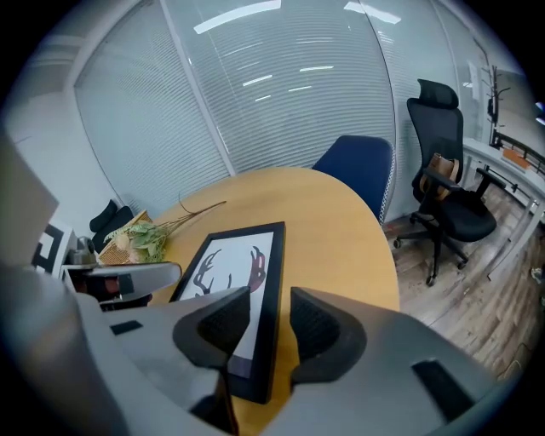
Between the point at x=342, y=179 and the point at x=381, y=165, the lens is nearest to the point at x=381, y=165.
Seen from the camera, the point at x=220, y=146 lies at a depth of 59.4 centimeters.
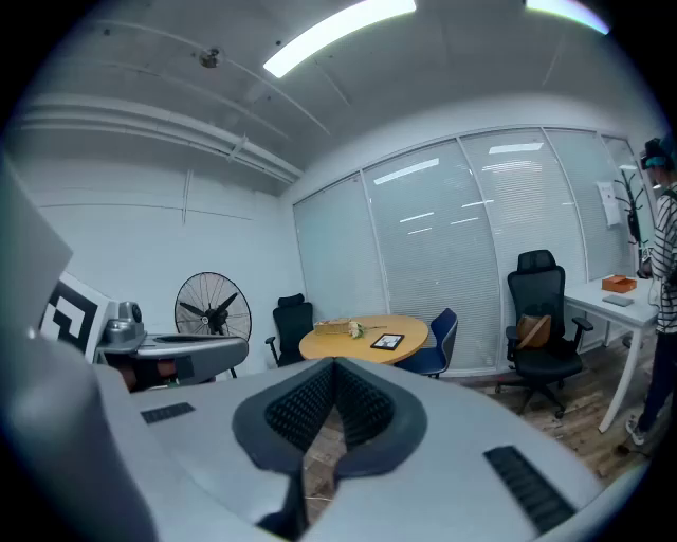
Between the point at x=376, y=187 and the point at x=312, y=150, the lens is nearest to the point at x=376, y=187.
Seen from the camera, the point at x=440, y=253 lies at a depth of 126.5 centimeters.
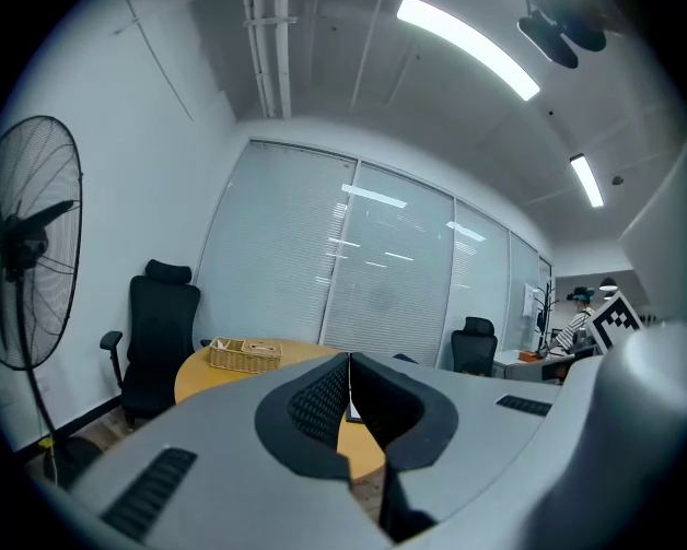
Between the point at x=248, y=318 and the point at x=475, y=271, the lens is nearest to the point at x=248, y=318.
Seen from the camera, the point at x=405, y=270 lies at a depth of 128.5 centimeters.
